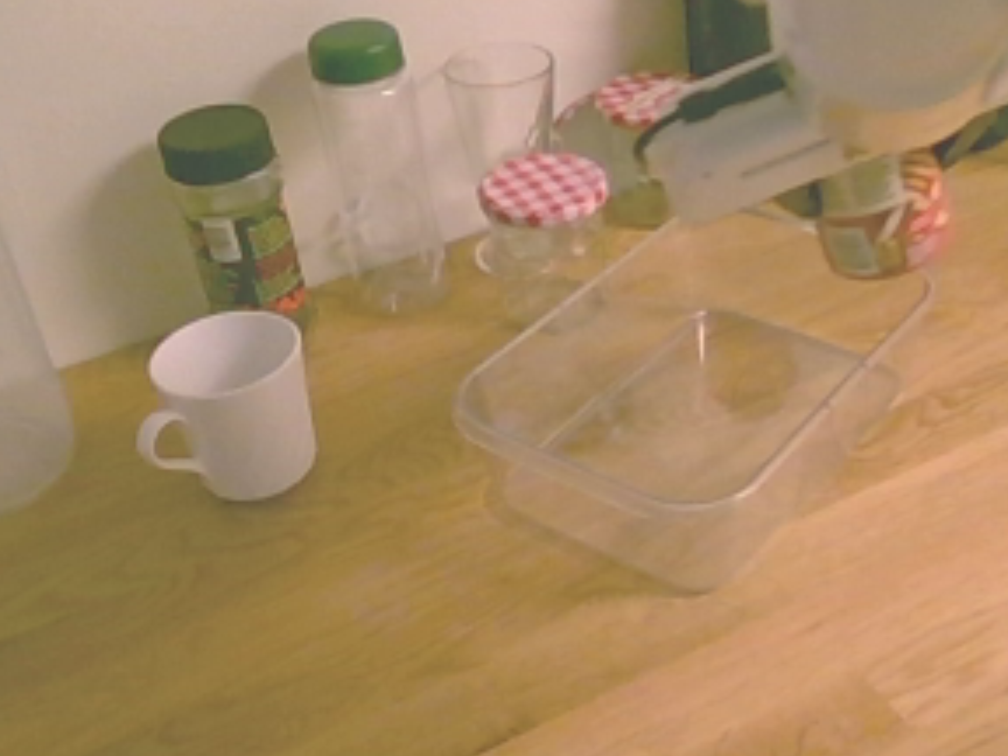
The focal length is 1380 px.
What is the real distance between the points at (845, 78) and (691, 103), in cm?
7.3
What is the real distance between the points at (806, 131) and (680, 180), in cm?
5.3
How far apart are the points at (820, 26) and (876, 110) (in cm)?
6.0
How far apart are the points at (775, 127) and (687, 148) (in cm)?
3.5
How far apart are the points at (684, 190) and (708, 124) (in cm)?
3.4
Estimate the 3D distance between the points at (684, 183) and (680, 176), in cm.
0.5
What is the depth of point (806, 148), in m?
0.567
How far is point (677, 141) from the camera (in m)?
0.543
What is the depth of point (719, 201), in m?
0.588
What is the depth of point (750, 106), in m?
0.534
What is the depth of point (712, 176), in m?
0.553
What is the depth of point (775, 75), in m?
0.519
